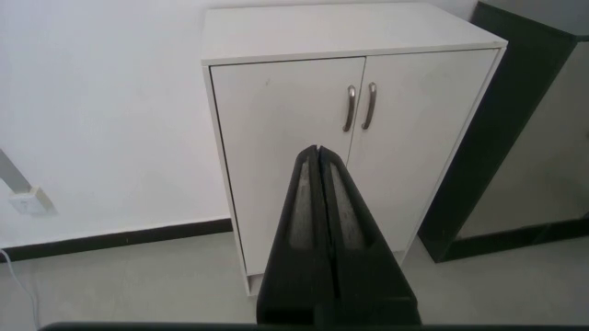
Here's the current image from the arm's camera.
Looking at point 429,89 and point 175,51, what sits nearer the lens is point 429,89.
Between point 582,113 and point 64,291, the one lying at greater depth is point 64,291.
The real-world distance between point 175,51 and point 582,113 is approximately 1006 millimetres.
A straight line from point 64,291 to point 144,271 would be 245 millimetres long.
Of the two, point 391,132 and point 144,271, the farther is point 144,271.
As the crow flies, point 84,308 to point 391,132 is 1049 millimetres.
